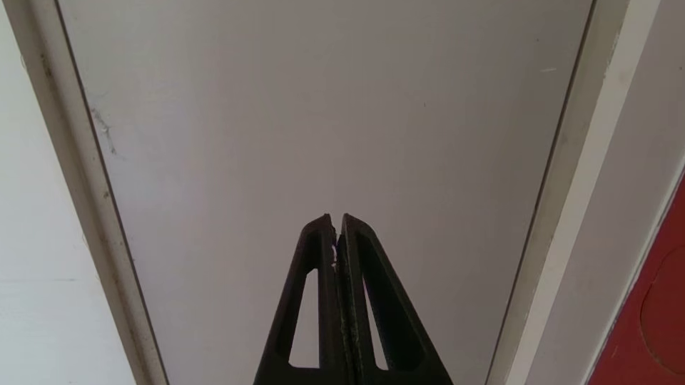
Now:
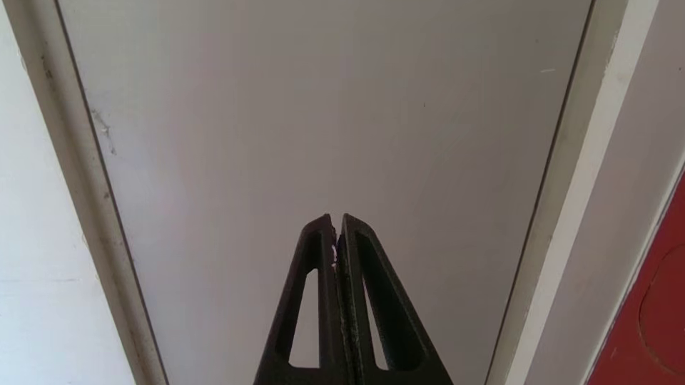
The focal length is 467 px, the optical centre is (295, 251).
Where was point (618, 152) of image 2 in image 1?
[619, 153]
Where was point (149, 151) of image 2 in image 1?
[149, 151]
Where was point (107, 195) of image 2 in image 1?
[107, 195]
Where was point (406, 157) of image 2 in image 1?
[406, 157]
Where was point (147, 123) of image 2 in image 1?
[147, 123]
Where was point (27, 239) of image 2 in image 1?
[27, 239]
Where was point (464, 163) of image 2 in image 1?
[464, 163]
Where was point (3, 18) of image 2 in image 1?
[2, 17]
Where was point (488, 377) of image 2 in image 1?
[488, 377]
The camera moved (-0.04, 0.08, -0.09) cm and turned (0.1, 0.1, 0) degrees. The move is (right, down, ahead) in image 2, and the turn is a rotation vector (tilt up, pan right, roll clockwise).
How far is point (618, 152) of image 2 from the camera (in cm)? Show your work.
In image 1: (619, 153)
Lens distortion: small
Corrected for the turn = (619, 153) rotated by (-0.1, -0.1, 0) degrees = (618, 154)
Parallax in y = 154 - 152 = 2 px, too small to triangulate
Depth ≈ 48.9 cm
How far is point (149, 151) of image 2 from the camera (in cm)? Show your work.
In image 1: (149, 151)
Lens distortion: small
Corrected for the turn = (149, 151) rotated by (-0.1, -0.1, 0) degrees = (148, 152)
Parallax in x = 148 - 149 = -1 px, too small to triangulate
Depth ≈ 53.4 cm
